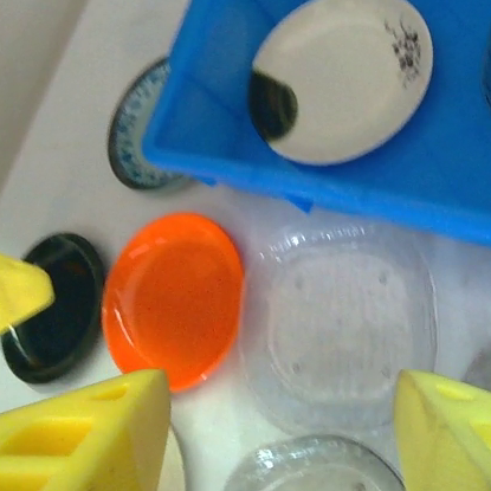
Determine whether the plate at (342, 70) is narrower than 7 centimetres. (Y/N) N
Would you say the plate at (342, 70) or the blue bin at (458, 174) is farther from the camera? The plate
